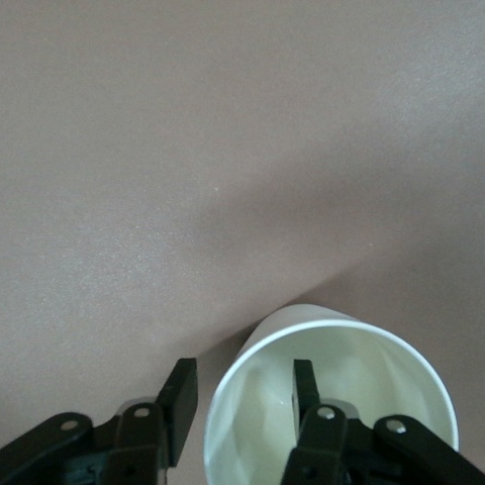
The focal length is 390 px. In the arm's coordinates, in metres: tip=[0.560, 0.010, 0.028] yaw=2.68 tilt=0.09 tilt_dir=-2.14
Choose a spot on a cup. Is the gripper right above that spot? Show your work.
Cup: at (367, 368)
Where the gripper would land: (244, 386)
Offset right in the image ≈ 0.059 m
Offset up in the image ≈ 0.003 m
Image right, in the arm's axes = (cos(yaw), sin(yaw)) = (cos(2.68), sin(2.68)) = (-0.895, 0.445)
Image up, in the arm's axes = (-sin(yaw), cos(yaw)) = (-0.445, -0.895)
Move = offset right × image right + offset up × image up = 0.059 × (-0.895, 0.445) + 0.003 × (-0.445, -0.895) = (-0.054, 0.024) m
New position = tip + move = (0.560, 0.010) + (-0.054, 0.024) = (0.506, 0.034) m
Distance to move = √((-0.054)² + 0.024²) = 0.059 m
Lined up (within 0.02 m)? 0.059 ≥ 0.02, so no
